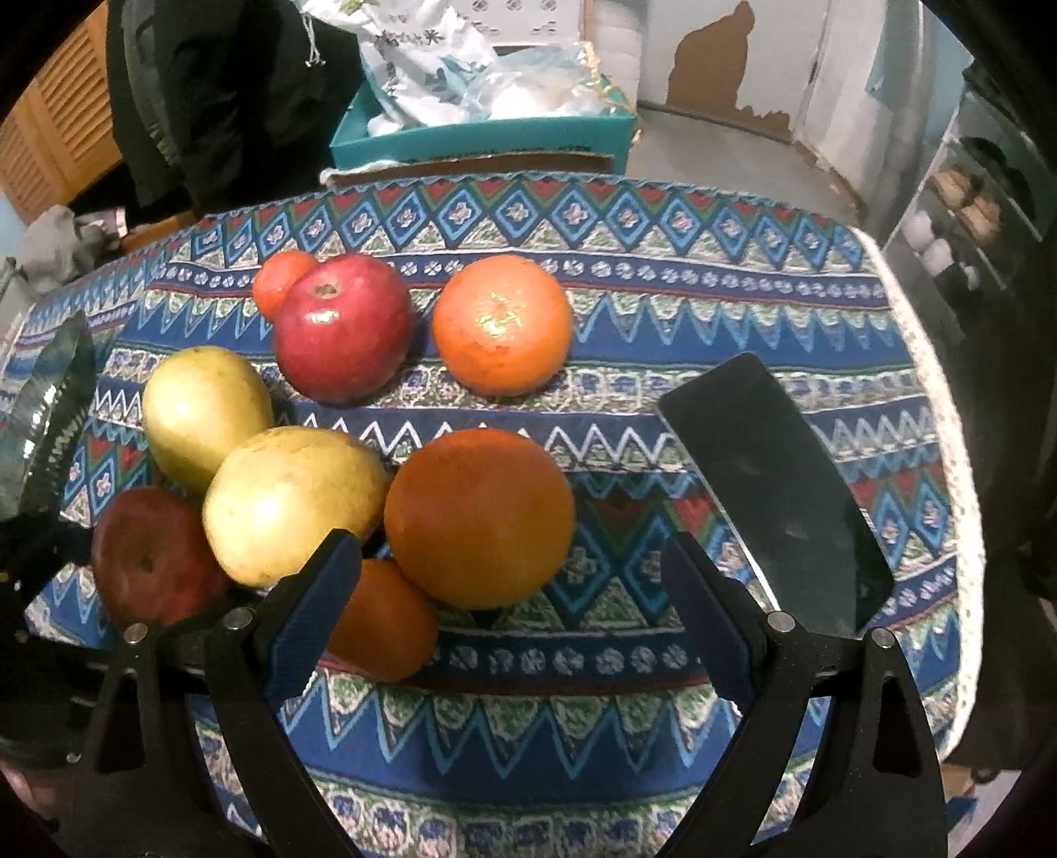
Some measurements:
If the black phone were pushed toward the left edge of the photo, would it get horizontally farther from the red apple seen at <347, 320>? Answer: no
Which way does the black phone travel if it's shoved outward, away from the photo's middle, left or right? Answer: right
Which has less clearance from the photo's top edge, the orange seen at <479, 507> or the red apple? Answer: the red apple
